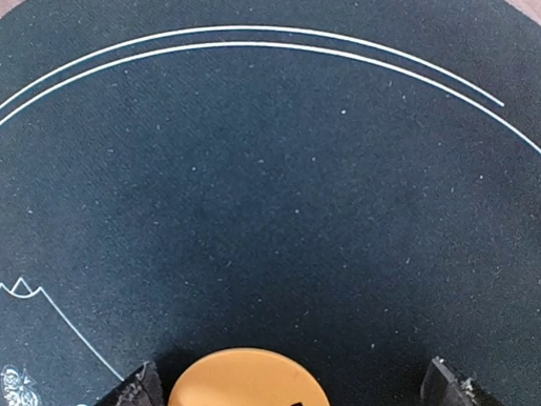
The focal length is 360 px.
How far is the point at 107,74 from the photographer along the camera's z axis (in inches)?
4.10

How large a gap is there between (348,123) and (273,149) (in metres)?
0.023

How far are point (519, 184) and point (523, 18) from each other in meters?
0.068

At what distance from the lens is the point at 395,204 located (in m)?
0.097

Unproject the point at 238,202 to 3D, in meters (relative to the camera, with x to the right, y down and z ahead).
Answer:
(-0.009, 0.000, 0.099)

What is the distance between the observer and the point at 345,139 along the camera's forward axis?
0.325 feet

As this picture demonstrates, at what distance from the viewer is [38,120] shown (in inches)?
4.11

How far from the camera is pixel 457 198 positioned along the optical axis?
9.6 centimetres

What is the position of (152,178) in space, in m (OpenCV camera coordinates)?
(-0.034, -0.007, 0.101)

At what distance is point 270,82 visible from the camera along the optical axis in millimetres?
101

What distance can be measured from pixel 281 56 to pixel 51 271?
0.327 ft

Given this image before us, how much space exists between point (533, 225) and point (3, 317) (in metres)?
0.185

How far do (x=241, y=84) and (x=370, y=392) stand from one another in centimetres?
9.9

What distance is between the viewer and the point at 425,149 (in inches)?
3.85

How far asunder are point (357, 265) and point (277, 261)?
0.073 ft

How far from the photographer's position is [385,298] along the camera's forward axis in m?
0.095

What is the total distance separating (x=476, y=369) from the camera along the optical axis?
0.091 metres

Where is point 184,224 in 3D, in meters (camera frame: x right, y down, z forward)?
(-0.024, 0.006, 0.099)
